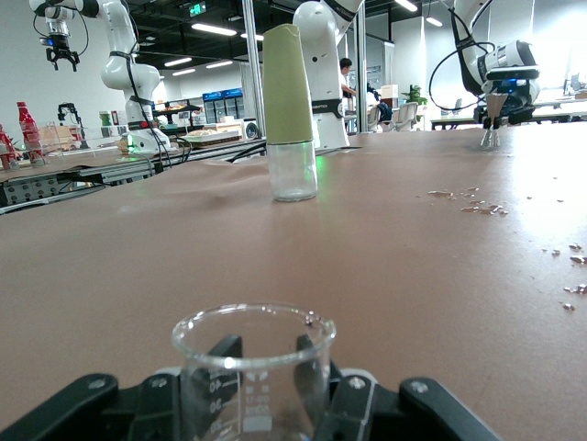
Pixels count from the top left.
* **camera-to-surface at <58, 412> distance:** 0.087 m
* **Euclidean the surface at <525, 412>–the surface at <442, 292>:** 0.102 m
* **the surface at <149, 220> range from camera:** 0.490 m
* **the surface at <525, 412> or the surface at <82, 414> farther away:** the surface at <525, 412>
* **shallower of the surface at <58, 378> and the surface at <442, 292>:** the surface at <58, 378>
